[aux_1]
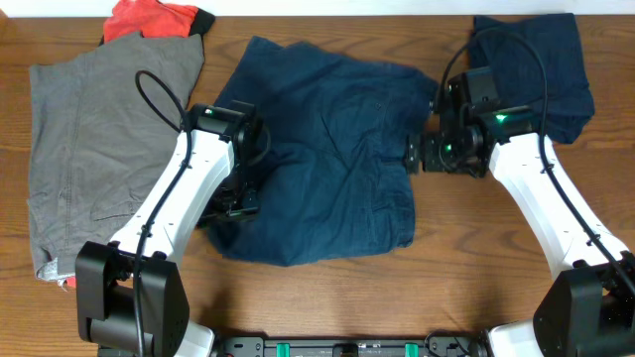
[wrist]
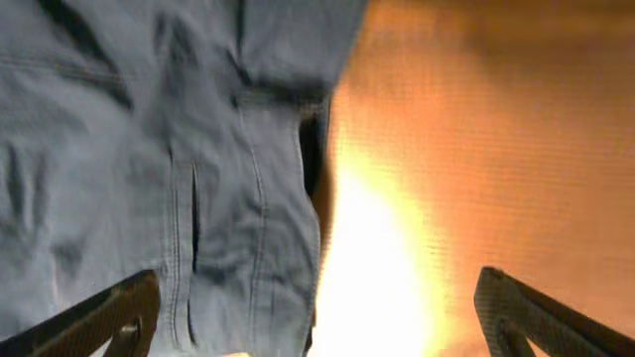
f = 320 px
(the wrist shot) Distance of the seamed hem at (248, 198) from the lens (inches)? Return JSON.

{"answer_in": 8.7}

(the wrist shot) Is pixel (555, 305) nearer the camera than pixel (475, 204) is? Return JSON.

{"answer": true}

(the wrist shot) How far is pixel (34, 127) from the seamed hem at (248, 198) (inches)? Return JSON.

{"answer_in": 7.0}

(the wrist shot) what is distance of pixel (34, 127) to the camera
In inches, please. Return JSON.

{"answer_in": 9.6}

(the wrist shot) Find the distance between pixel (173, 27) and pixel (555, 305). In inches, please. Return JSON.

{"answer_in": 9.1}

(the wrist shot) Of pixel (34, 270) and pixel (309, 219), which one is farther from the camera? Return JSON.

{"answer": "pixel (34, 270)"}

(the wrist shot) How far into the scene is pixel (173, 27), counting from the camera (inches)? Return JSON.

{"answer_in": 8.0}

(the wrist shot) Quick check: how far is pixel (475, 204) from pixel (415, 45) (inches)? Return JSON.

{"answer_in": 3.9}

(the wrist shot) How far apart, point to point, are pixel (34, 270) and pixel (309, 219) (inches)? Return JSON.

{"answer_in": 9.4}

